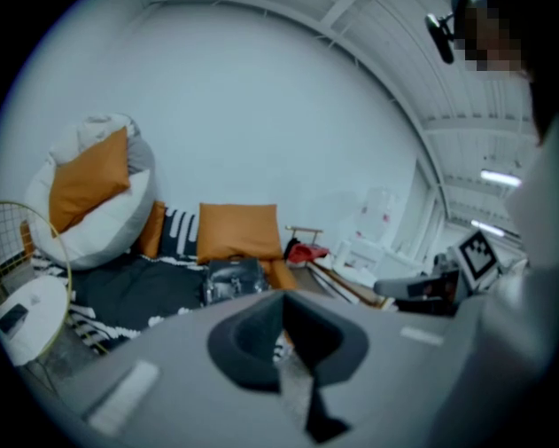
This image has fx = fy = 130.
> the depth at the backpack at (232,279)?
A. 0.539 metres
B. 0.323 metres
A. 0.539 metres
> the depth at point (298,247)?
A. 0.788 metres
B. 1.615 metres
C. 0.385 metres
A. 0.788 metres
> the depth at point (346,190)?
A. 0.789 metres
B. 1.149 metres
B. 1.149 metres
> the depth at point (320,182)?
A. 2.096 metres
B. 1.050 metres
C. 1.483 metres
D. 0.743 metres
B. 1.050 metres
